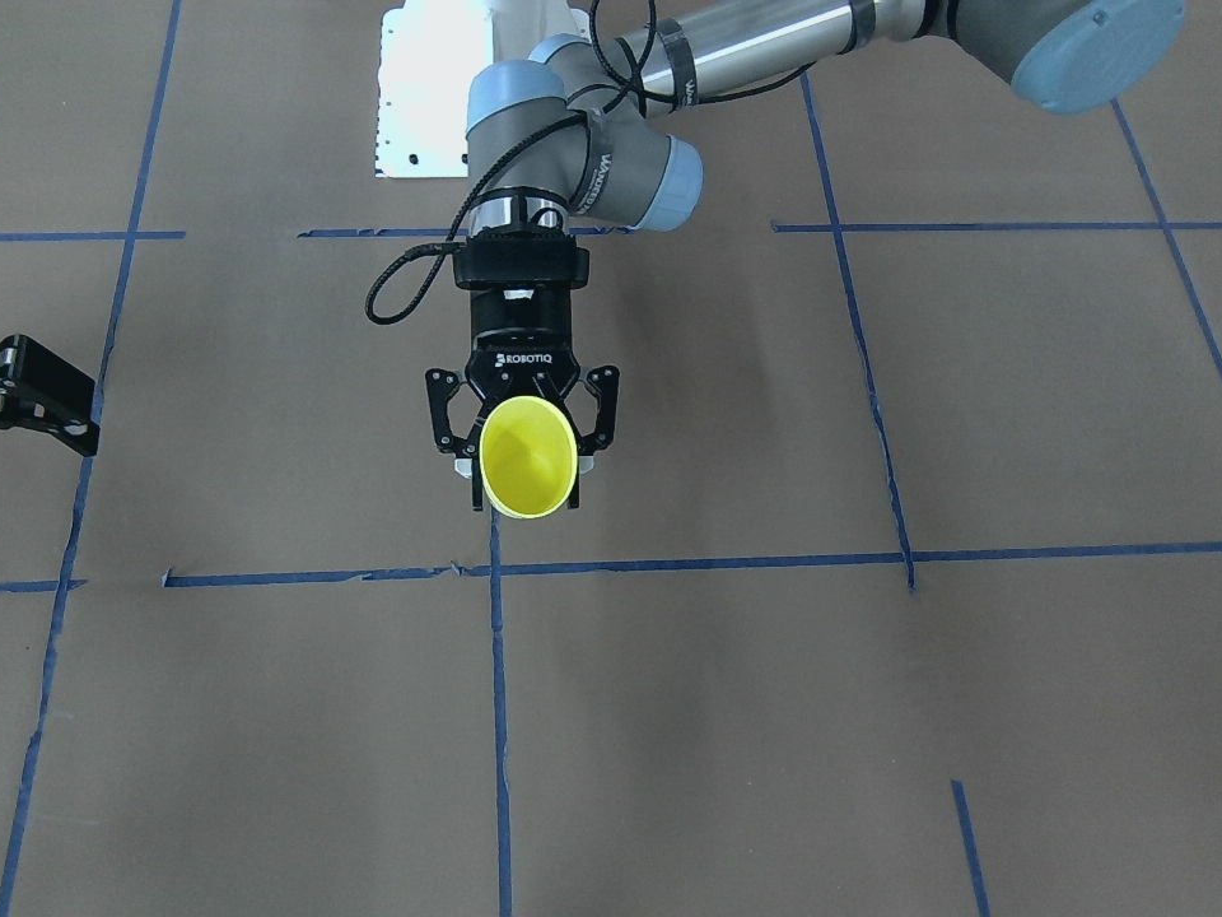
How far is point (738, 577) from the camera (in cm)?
84.1
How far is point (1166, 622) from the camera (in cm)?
84.4
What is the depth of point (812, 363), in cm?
94.9
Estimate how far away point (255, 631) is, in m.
0.804
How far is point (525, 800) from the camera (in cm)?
74.9
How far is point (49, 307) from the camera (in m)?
0.927
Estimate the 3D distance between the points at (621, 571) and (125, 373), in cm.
54.5
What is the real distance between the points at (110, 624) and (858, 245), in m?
0.879
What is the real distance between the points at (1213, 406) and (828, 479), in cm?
44.4
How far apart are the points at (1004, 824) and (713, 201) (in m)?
0.699
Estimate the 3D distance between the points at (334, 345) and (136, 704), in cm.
39.3
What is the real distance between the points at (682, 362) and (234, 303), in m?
0.483
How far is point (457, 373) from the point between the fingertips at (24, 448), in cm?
28.5
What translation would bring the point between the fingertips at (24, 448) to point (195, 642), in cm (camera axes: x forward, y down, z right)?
23.3, 17.0, 1.3
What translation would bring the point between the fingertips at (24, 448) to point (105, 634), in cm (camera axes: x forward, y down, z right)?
23.0, 16.3, -6.7
